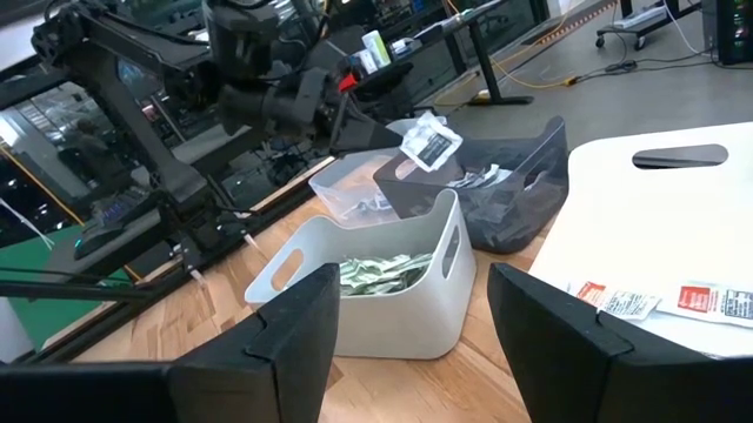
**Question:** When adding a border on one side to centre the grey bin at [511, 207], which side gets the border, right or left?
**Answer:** Right

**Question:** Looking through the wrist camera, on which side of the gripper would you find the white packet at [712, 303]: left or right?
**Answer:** Right

